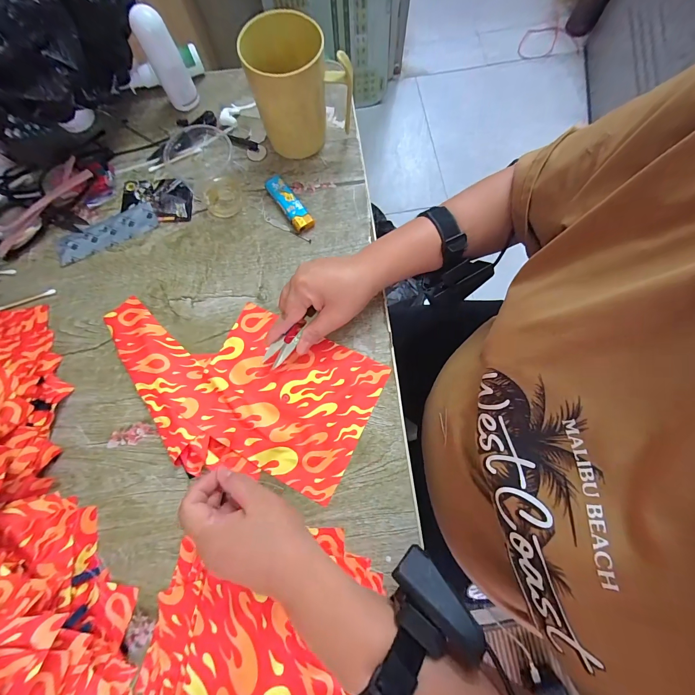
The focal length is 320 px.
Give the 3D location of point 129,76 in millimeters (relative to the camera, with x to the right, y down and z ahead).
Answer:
(-275, -342, 406)

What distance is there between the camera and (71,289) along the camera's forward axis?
1.229 feet

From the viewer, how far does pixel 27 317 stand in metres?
0.36

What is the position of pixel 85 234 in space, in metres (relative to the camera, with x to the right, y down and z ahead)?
(-0.314, -0.136, 0.386)

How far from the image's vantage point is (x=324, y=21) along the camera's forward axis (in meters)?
1.04

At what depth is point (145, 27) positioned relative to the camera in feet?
1.13

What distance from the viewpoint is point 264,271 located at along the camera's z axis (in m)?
0.38

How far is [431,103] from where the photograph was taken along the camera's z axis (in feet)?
4.25

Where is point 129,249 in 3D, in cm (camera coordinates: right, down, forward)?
(-25.9, -11.6, 38.2)

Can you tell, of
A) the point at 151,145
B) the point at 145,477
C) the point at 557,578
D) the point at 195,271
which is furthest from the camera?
the point at 151,145

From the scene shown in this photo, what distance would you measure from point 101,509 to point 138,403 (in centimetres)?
10.7

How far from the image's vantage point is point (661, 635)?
14.2cm

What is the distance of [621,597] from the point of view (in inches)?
6.18

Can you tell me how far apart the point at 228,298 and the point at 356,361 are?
0.539 feet

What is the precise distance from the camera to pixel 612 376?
0.18m

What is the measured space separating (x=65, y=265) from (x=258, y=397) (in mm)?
284

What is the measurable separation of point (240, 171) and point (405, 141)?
110.0 cm

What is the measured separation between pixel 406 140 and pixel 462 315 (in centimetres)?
104.9

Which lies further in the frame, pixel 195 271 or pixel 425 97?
pixel 425 97

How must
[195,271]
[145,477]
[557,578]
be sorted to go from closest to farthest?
[557,578], [145,477], [195,271]

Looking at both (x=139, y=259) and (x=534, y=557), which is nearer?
(x=534, y=557)

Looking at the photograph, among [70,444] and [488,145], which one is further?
[488,145]

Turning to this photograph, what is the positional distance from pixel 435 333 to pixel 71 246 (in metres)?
0.52
